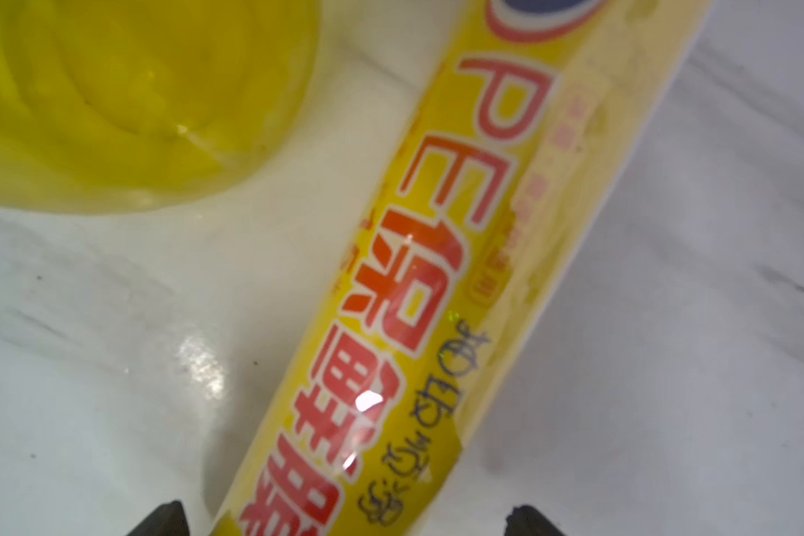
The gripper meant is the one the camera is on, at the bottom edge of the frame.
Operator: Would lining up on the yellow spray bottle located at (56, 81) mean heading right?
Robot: No.
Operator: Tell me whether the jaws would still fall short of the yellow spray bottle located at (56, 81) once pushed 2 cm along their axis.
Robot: Yes.
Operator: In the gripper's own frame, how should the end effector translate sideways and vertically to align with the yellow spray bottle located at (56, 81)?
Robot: Left 7.1 cm, up 9.4 cm.
